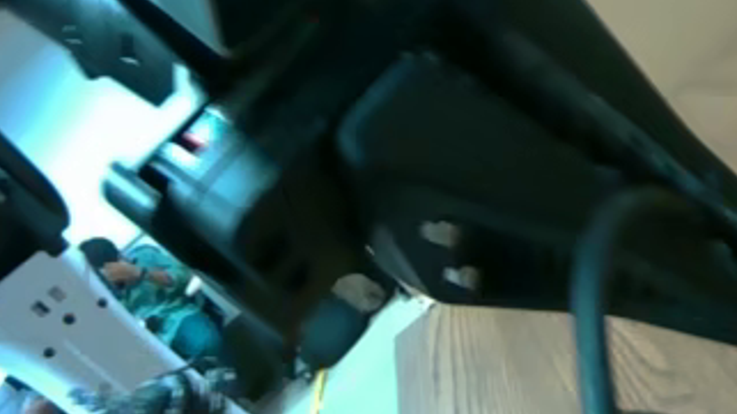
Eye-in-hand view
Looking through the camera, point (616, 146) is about eleven centimetres away.
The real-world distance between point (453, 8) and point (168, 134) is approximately five centimetres.
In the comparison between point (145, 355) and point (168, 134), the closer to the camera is point (168, 134).
